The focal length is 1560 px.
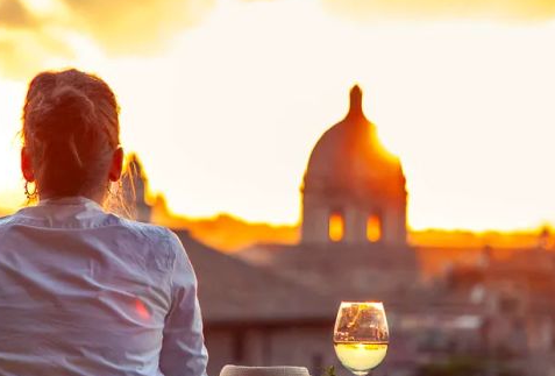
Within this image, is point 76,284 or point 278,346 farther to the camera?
point 278,346

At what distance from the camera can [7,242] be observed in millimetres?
2610

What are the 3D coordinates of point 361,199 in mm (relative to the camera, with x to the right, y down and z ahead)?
(3713, 516, 69290)

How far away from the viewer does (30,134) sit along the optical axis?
2.59 m

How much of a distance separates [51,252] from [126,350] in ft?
0.68

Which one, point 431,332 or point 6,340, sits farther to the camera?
point 431,332

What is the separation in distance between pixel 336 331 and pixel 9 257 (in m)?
0.72

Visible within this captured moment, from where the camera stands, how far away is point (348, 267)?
73342mm

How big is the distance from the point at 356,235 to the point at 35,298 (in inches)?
2856

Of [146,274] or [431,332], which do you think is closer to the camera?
[146,274]

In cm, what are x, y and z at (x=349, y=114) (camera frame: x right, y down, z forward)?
(270, -274, 5863)

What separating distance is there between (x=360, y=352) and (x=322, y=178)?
208 ft

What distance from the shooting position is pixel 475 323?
71.8 meters

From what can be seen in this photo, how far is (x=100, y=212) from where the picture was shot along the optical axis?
262 centimetres

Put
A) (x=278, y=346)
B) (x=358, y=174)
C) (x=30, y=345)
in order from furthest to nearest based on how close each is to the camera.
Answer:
(x=358, y=174) > (x=278, y=346) > (x=30, y=345)

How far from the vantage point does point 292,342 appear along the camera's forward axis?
32379 millimetres

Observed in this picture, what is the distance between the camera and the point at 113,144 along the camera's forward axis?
261 centimetres

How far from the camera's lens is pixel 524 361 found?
66.6 m

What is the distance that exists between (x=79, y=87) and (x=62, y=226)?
0.24m

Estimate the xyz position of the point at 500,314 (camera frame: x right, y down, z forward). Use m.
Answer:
(10.13, 5.75, 70.86)

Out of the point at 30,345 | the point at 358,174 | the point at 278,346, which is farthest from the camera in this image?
the point at 358,174

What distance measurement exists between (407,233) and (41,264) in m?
76.8

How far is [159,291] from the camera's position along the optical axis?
2616mm
